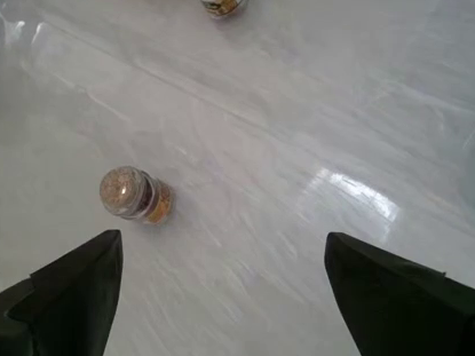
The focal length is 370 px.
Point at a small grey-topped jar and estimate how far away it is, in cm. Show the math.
Position in the image: (133, 194)
Opposite edges: (128, 219), (144, 172)
Span in the image = sqrt((144 - 128)^2 + (219 - 172)^2) = 50 px
Actual span ≈ 3.8 cm
Distance from the camera = focal length * actual span / span in the image = 370 * 3.8 / 50 = 28.1 cm
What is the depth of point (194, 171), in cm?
31.9
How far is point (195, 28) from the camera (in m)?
0.36
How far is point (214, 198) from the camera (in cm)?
30.4
